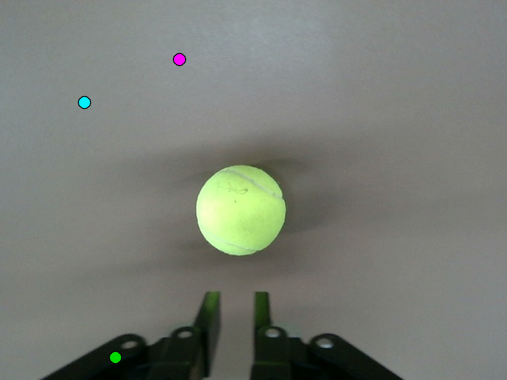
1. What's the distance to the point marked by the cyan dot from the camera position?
22.9 cm
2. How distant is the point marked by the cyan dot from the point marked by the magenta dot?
7.9 cm
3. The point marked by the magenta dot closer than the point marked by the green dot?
no
